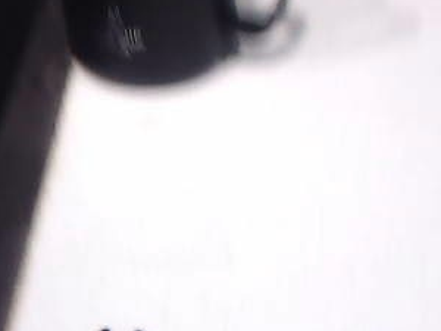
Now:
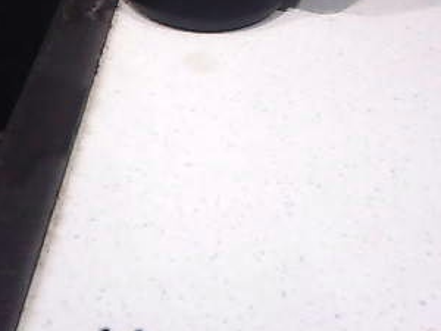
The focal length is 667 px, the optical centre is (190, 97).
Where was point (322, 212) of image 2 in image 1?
[260, 256]
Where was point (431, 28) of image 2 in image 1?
[356, 72]
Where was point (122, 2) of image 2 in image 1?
[77, 63]
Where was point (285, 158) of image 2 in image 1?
[228, 207]
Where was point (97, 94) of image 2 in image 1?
[58, 157]
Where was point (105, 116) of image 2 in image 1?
[65, 178]
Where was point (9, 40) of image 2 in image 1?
out of view
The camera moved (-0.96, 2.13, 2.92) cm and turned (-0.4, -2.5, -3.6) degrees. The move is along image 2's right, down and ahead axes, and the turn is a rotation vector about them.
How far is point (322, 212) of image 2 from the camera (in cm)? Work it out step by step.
In image 1: (260, 256)
Lens distortion: small
With the camera's turn undone = (260, 256) rotated by (0.4, 2.5, 3.6) degrees = (279, 257)
Parallax in y = 257 − 212 = 45 px
Pixels from centre = 257 − 97 = 160 px
Depth = (focal length × move down − pixels from centre × move ahead) ÷ parallax = (667 × 2.13 − 160 × 2.92) ÷ 45 = (1420.71 − 467.2) ÷ 45 = 953.51 ÷ 45 = 21.2 cm
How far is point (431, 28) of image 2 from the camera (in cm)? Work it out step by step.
In image 1: (356, 72)
Lens distortion: small
With the camera's turn undone = (356, 72) rotated by (0.4, 2.5, 3.6) degrees = (389, 79)
Parallax in y = 79 − 28 = 51 px
Pixels from centre = 79 − 97 = -18 px
Depth = (focal length × move down − pixels from centre × move ahead) ÷ parallax = (667 × 2.13 − (-18) × 2.92) ÷ 51 = (1420.71 − (-52.56)) ÷ 51 = 1473.27 ÷ 51 = 28.9 cm
